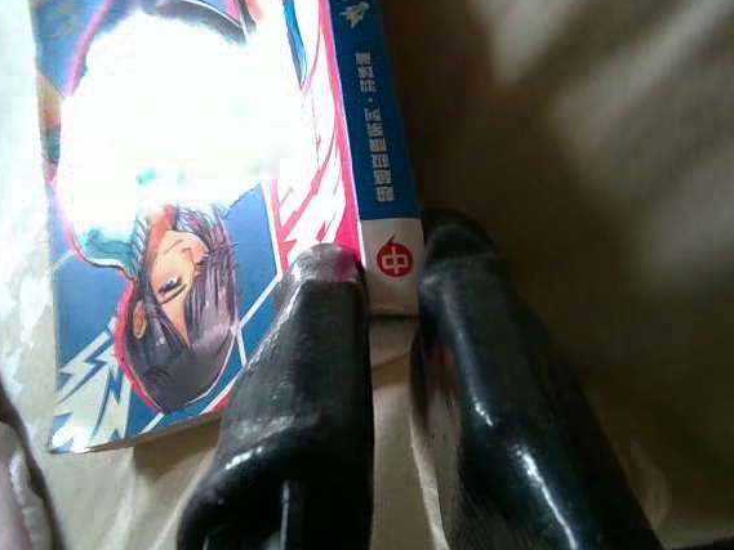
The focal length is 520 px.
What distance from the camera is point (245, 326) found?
14.4 centimetres

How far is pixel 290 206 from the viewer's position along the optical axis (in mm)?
132

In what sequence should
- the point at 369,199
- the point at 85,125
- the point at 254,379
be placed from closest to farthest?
1. the point at 254,379
2. the point at 369,199
3. the point at 85,125

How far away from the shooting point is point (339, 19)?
0.105 meters

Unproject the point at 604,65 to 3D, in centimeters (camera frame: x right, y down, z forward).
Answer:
(4.4, -3.9, 9.3)

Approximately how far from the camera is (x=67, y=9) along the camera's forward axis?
0.208 meters

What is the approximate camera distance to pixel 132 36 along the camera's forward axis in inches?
7.27

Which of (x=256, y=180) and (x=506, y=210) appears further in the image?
(x=256, y=180)

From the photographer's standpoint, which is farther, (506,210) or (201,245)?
(201,245)

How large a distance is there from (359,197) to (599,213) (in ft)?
0.142

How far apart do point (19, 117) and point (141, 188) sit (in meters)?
0.107

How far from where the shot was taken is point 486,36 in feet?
0.348

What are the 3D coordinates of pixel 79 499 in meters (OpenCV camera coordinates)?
(-0.099, 0.077, 0.181)

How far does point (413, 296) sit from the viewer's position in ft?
0.287

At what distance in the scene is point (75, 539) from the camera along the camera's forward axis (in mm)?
180

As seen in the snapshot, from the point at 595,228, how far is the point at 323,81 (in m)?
0.065

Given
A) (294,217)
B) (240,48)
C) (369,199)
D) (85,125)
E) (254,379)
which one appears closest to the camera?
(254,379)

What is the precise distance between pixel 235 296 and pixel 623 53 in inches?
4.43

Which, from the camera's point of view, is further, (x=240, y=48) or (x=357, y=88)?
(x=240, y=48)

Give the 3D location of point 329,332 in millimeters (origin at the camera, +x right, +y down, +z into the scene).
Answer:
(-5, 7, 64)

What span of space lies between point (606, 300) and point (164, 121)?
0.142 m

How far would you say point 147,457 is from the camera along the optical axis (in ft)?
0.540

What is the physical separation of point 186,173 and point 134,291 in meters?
0.044
